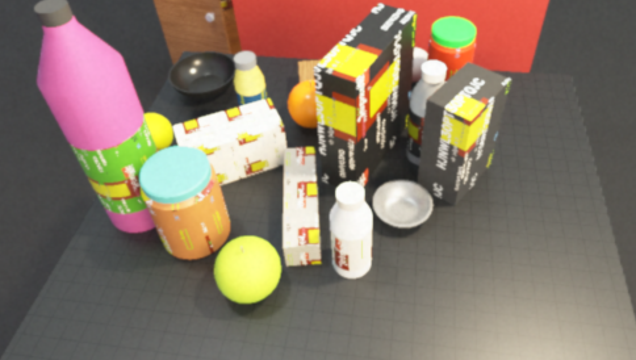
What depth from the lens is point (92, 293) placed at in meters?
0.667

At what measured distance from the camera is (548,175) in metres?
0.742

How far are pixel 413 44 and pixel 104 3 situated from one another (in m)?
2.285

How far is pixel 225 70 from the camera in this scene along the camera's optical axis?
0.926 metres

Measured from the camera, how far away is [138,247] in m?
0.707

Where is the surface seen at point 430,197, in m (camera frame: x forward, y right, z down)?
(0.701, 0.149, 0.023)

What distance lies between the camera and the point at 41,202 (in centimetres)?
174.6

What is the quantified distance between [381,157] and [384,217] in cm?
10.9

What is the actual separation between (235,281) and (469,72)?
0.376 m

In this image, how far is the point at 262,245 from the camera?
0.620 metres

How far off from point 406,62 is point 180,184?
13.26 inches

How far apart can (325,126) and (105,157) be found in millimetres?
259

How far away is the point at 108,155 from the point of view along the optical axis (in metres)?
0.616

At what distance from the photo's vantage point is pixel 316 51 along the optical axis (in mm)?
1323

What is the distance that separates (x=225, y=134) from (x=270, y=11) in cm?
63.1

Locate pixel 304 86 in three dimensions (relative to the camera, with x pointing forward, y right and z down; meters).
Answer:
(0.799, -0.020, -0.142)

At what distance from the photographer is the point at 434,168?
0.699 meters

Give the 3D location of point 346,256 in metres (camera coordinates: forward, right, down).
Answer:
(0.624, 0.034, 0.088)
